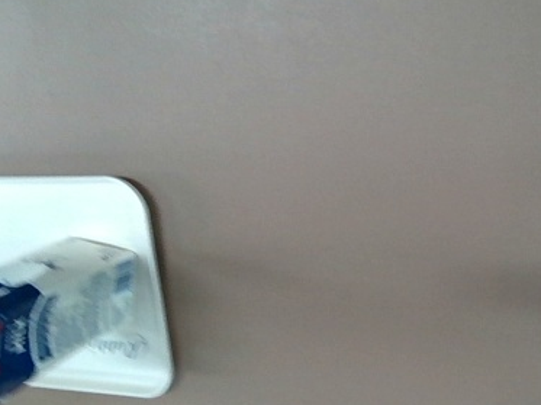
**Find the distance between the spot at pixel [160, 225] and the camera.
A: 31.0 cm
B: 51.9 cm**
B

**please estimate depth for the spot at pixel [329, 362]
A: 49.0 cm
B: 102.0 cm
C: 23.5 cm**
A

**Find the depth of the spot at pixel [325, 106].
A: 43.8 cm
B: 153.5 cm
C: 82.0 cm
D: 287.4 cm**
A

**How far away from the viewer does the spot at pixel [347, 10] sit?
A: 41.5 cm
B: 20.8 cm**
A

